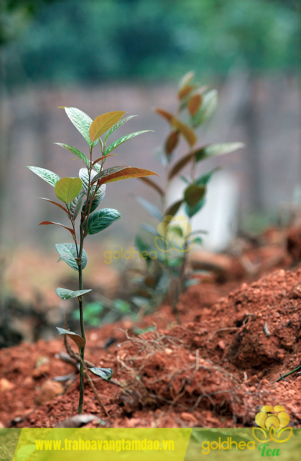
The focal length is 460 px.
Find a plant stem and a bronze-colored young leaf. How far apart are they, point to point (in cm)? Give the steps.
Plant stem: pixel (82, 319), depth ≈ 66.7 cm
Bronze-colored young leaf: pixel (121, 174), depth ≈ 65.9 cm
Offset in the image plane ≈ 21.6 cm
Depth offset = 66.7 - 65.9 = 0.8 cm
Distance = √(offset in the image plane² + depth offset²) = √(21.6² + 0.8²) = 21.6 cm
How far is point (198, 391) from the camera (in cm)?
64.1
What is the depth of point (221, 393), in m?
0.639
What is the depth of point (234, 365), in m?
0.757
